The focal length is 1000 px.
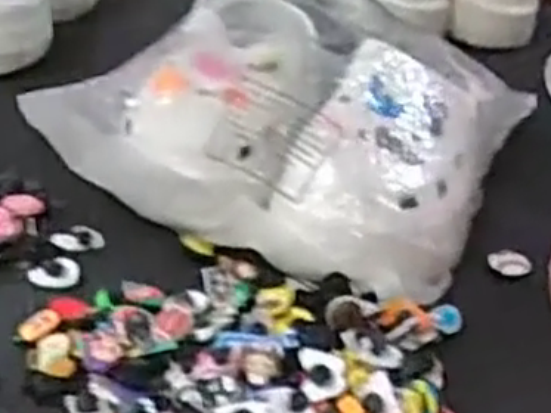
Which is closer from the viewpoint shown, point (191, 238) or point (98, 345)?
point (98, 345)

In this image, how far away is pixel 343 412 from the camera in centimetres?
49.8

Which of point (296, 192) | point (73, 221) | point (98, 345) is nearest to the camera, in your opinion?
point (98, 345)

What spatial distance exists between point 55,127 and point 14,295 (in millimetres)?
116

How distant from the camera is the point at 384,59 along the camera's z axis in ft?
2.14

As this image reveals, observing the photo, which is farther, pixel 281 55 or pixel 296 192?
pixel 281 55

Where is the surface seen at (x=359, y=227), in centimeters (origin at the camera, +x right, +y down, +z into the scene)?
(4.8, 1.2, 57.0)

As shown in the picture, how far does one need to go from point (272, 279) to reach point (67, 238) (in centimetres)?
13.6

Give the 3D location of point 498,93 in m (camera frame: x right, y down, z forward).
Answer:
(0.169, -0.086, 0.758)

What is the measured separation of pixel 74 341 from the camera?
1.731ft

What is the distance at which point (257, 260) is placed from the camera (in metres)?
0.61

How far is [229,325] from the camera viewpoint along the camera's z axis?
54.1cm

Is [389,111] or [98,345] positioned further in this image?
[389,111]

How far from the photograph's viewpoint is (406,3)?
98.0 cm

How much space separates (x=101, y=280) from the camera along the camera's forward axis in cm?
60.9

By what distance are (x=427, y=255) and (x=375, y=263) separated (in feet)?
0.14

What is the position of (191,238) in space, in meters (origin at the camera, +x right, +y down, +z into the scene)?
(-0.054, 0.020, 0.637)

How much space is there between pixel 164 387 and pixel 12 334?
3.93 inches

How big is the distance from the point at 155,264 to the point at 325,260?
4.30 inches

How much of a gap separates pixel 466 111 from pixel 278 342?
9.67 inches

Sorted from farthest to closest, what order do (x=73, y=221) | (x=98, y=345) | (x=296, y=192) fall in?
(x=73, y=221) → (x=296, y=192) → (x=98, y=345)

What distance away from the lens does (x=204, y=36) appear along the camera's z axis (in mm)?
708

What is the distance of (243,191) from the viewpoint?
24.29 inches
